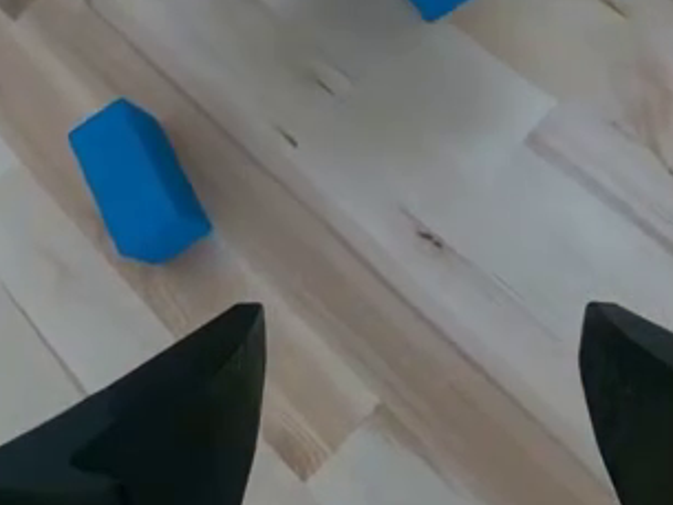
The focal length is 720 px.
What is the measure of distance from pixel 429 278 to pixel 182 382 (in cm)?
20.8

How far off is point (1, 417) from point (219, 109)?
166mm

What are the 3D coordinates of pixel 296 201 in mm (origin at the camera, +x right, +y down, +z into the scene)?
(-16, -21, 300)

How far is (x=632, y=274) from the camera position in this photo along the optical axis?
259mm

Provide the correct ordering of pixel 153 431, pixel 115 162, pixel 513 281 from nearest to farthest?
pixel 153 431 → pixel 513 281 → pixel 115 162

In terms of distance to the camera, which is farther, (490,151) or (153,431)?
(490,151)

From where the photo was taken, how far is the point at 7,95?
0.35 meters

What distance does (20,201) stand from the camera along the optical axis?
0.34 m

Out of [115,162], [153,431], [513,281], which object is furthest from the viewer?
[115,162]

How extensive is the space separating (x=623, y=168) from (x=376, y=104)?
10.2 cm

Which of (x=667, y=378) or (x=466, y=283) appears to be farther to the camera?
(x=466, y=283)

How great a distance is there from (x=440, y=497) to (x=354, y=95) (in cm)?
16.3

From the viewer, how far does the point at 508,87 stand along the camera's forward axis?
0.932 ft

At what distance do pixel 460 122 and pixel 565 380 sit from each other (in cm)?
10.8

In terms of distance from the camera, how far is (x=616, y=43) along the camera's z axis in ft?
0.90

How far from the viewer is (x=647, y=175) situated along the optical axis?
0.865 feet

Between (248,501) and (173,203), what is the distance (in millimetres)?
120

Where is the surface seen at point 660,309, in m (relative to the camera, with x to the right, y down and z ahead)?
(0.117, 0.020, 0.255)

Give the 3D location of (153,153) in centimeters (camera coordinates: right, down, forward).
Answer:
(-7.5, -4.1, 29.6)

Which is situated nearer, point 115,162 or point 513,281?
point 513,281

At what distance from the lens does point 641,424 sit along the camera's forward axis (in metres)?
0.09

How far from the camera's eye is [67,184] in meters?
0.33

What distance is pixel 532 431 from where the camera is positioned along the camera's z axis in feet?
0.85
